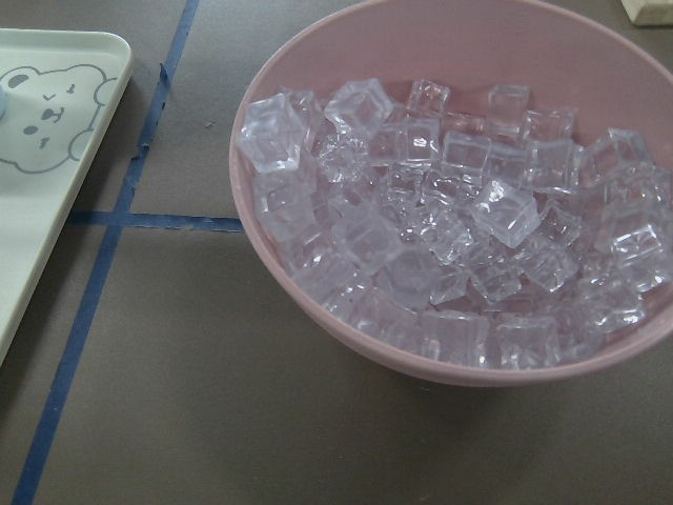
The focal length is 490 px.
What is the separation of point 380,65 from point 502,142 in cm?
7.7

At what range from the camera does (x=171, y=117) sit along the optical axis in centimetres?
34.2

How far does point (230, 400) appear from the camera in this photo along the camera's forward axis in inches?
9.73

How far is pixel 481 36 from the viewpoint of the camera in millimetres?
260

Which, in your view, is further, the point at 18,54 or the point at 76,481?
the point at 18,54

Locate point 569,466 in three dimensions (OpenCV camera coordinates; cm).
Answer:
(10.9, 9.9, 22.9)

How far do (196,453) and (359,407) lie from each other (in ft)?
0.268

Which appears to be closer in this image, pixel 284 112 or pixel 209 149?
pixel 284 112

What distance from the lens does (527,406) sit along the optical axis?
9.57 inches

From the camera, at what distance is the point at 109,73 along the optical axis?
0.362 metres

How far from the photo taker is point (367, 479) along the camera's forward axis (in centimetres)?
22.8

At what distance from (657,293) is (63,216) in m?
0.313

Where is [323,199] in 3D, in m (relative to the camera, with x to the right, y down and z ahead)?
(-0.007, -0.027, 0.234)

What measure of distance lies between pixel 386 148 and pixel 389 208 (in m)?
0.036

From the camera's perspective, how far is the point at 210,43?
37.8 cm

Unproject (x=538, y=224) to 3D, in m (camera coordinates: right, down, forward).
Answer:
(0.096, -0.015, 0.232)

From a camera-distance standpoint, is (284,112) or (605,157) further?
(605,157)

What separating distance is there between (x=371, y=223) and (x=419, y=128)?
0.067 meters

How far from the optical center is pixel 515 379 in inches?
6.24

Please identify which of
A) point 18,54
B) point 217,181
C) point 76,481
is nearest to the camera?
point 76,481

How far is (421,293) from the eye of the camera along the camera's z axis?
0.219m

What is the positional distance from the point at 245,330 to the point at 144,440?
7.1 centimetres

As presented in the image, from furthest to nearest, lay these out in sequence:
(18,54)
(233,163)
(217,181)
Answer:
(18,54)
(217,181)
(233,163)
